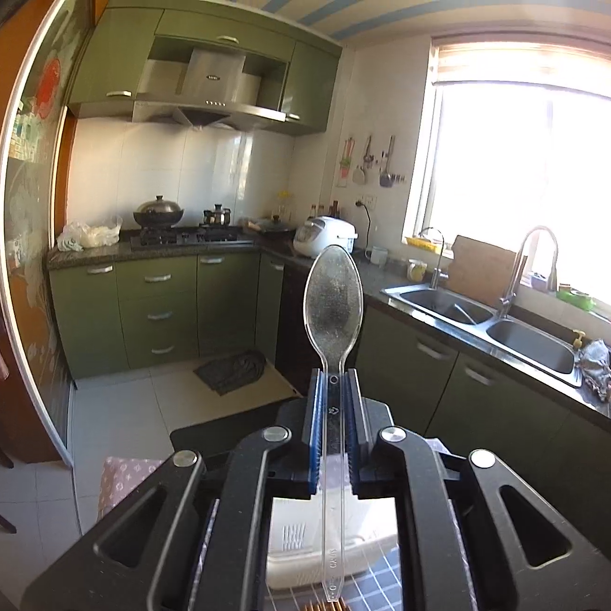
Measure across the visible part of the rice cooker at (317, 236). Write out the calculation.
True size ≈ 33.6 cm
Opposite edges: (294, 239), (355, 232)
Size in the image = √((355 - 294)² + (239 - 232)²) = 61 px
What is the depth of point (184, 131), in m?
1.519
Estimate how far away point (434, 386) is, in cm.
89.0
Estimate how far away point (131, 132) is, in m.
1.280
